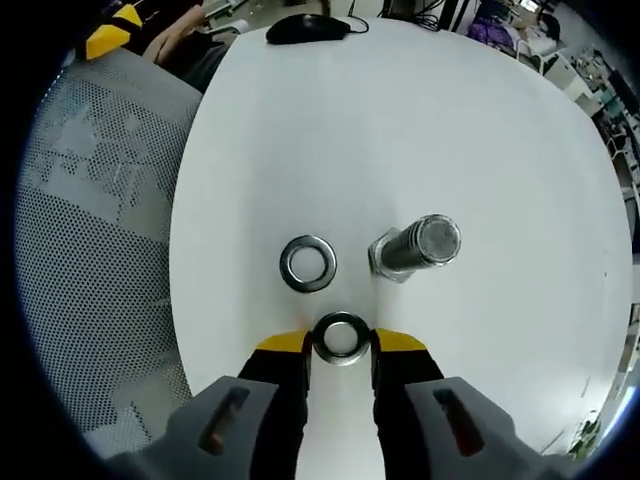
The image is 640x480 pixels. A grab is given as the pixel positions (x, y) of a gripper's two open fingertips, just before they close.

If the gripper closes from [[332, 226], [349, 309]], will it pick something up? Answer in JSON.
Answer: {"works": false, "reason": "misses"}

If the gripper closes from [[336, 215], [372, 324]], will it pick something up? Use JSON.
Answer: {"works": false, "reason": "misses"}

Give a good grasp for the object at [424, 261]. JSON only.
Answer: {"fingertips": [[350, 277], [460, 228]]}

